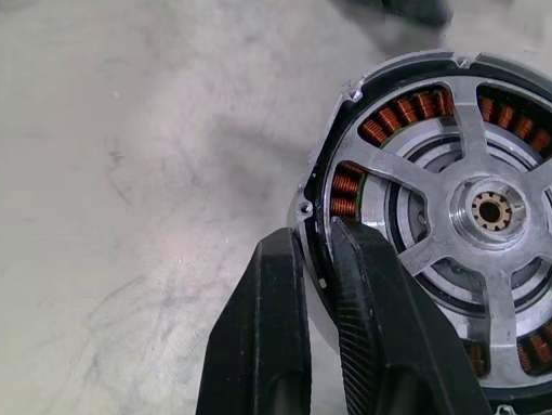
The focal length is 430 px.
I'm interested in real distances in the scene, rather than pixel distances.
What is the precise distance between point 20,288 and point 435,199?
15.0cm

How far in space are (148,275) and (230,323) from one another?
0.104 metres

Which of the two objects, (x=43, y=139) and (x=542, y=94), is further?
(x=43, y=139)

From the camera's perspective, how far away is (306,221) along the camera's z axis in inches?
4.20

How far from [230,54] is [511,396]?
0.163 meters

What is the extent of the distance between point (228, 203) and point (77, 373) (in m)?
0.083

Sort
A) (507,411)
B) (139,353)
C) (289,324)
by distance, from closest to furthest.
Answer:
(289,324) < (507,411) < (139,353)

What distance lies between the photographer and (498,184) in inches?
4.08

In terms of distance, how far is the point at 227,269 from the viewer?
16.3 cm

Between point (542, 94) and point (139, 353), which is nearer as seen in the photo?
point (542, 94)

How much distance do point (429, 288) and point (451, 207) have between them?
0.021m

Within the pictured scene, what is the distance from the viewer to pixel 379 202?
0.363ft

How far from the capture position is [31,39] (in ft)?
0.625

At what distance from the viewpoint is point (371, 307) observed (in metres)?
0.065

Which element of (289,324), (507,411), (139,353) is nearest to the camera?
(289,324)

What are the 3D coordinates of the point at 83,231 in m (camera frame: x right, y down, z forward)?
(-0.075, 0.009, 0.165)

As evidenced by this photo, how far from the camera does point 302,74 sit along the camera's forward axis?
188mm

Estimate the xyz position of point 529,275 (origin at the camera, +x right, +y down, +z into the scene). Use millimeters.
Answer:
(64, 17, 106)

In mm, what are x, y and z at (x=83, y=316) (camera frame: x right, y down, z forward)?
(-71, 41, 157)

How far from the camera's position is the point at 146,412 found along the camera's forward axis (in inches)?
5.85

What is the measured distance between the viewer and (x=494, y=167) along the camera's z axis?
0.344 feet
